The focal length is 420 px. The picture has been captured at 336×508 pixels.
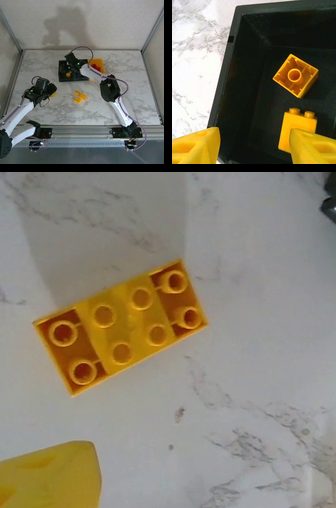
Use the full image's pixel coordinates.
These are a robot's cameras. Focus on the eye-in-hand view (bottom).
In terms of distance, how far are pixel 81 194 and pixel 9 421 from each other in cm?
9.6

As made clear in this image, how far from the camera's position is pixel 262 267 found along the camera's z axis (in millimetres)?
211

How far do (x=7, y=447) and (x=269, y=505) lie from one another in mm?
137

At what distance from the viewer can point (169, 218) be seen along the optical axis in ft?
0.632

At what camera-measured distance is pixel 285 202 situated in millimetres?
213

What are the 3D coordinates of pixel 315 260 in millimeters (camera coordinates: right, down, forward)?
(82, -44, 223)

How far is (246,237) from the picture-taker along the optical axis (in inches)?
8.14

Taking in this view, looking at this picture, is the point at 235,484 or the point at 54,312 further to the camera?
the point at 235,484

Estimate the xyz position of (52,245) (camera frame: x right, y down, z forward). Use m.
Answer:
(-0.046, -0.038, 0.177)

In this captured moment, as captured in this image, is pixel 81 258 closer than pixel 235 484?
Yes

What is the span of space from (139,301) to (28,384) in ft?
0.184

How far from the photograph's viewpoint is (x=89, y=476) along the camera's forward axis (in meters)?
0.093

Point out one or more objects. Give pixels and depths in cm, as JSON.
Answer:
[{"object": "flat yellow brick", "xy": [121, 338], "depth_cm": 17.0}]

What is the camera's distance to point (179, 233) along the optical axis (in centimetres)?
19.5

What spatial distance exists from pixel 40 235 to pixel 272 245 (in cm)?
11.1

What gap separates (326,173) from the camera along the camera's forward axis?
221mm

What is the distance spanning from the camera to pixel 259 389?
21.7 cm
